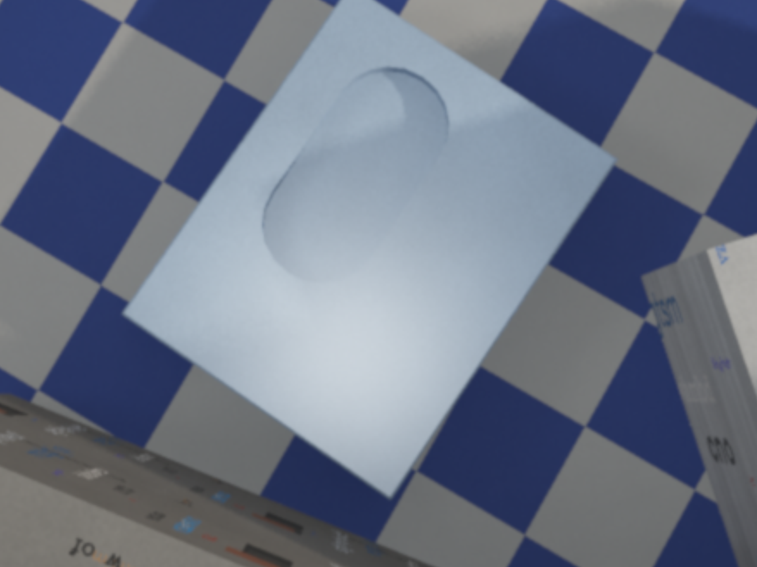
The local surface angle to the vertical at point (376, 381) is 90°.
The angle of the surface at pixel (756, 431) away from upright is 0°.
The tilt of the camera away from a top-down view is 5°.
